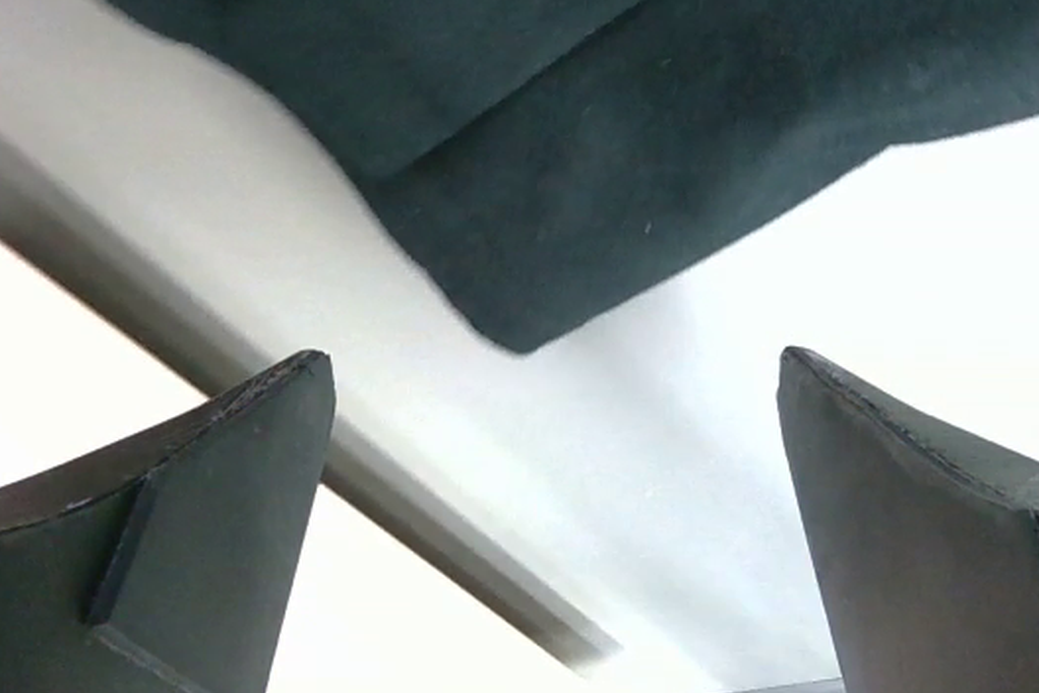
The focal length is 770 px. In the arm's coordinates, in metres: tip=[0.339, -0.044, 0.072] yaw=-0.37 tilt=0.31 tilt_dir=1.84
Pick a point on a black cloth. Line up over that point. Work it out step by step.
Black cloth: pixel (587, 32)
Where the gripper would land: (584, 256)
Error right in the picture ≈ 0.000 m
Error up in the picture ≈ 0.053 m
Picture right, in the arm's axes = (cos(yaw), sin(yaw)) = (cos(-0.37), sin(-0.37)) = (0.932, -0.362)
Picture up, in the arm's axes = (-sin(yaw), cos(yaw)) = (0.362, 0.932)
Move = error right × picture right + error up × picture up = 0.000 × (0.932, -0.362) + 0.053 × (0.362, 0.932) = (0.019, 0.049) m
Target = tip + move = (0.339, -0.044) + (0.019, 0.049) = (0.358, 0.005) m
Length of the move = √(0.019² + 0.049²) = 0.053 m
Lined up to begin with (within 0.02 m)? 0.053 ≥ 0.02, so no
